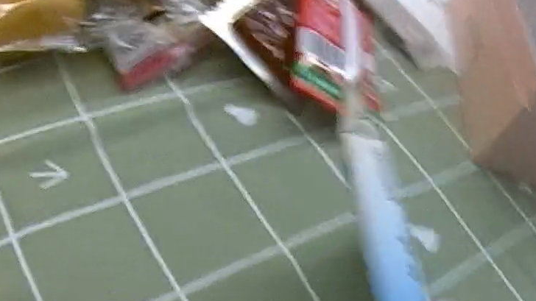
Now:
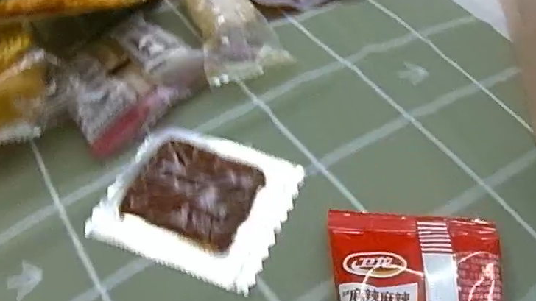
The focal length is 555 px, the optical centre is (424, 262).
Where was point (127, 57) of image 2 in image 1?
[160, 8]
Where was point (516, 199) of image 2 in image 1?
[453, 197]
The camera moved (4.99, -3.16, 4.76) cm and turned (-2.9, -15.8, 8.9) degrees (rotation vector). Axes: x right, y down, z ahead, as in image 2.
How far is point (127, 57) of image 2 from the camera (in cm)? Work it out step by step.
In image 1: (160, 8)
Lens distortion: too large to triangulate
Depth by eye: about 21.1 cm
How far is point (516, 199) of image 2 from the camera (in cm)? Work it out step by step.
In image 1: (453, 197)
Lens distortion: small
With the camera's turn undone = (453, 197) rotated by (2.9, 15.8, -8.9) degrees = (599, 148)
Shift in x = 599 - 516 = 83 px
Pixels from centre = 599 - 424 = 175 px
Depth = (focal length * move right - pixels from centre * move ahead) / shift = (555 * 4.99 - 175 * 4.76) / 83 = (2769.45 - 833) / 83 = 1936.45 / 83 = 23.3 cm
